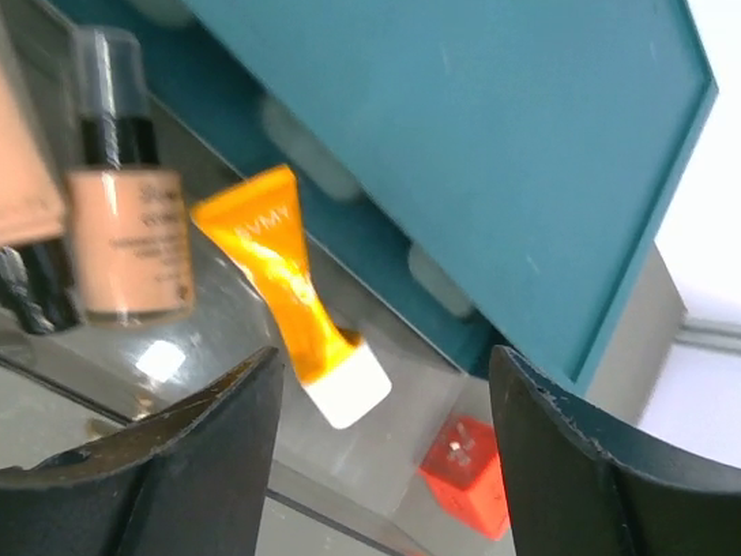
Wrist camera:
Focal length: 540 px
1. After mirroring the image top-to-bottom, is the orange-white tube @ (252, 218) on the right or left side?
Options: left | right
left
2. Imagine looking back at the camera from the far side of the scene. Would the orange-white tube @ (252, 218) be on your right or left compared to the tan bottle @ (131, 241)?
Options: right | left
left
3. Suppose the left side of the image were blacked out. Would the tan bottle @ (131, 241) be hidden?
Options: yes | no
yes
